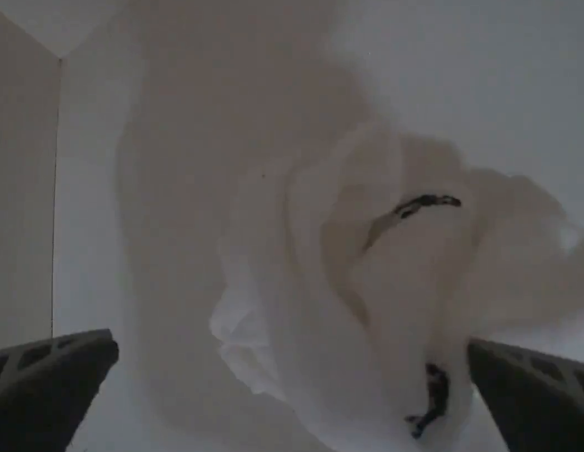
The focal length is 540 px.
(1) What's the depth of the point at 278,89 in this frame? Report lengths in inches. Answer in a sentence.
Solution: The camera is separated from the point at 278,89 by 10.8 inches.
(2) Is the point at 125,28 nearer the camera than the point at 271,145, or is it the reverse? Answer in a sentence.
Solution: Of the two, the point at 125,28 and the point at 271,145, the one nearest the camera is the point at 271,145.
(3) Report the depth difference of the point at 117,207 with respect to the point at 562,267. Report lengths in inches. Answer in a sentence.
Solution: The point at 117,207 is more remote from the camera than the point at 562,267 by 6.8 inches.
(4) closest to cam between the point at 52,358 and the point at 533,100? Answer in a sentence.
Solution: Comparing how far the point at 52,358 and the point at 533,100 are from the camera, the nearer is the point at 52,358.
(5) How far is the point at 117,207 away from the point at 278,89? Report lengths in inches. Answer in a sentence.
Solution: As the crow flies, the point at 117,207 to the point at 278,89 is 4.6 inches.
